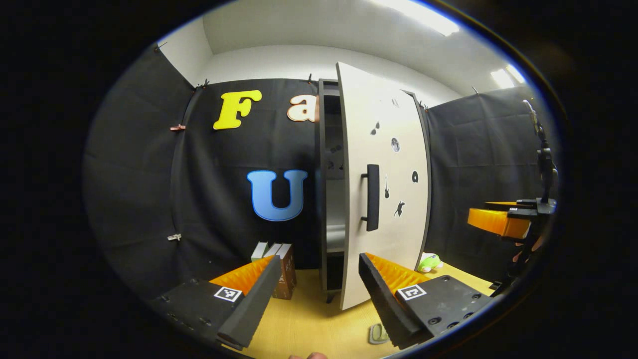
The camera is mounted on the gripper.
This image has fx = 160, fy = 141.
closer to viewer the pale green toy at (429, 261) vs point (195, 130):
The pale green toy at (429, 261).
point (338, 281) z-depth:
0.484 m.
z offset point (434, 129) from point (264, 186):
0.305 m.
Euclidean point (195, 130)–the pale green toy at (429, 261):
1.528 m.
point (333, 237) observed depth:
0.573 m.
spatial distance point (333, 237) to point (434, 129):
1.401 m.
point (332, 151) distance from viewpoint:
0.773 m.
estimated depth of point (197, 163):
0.684 m.
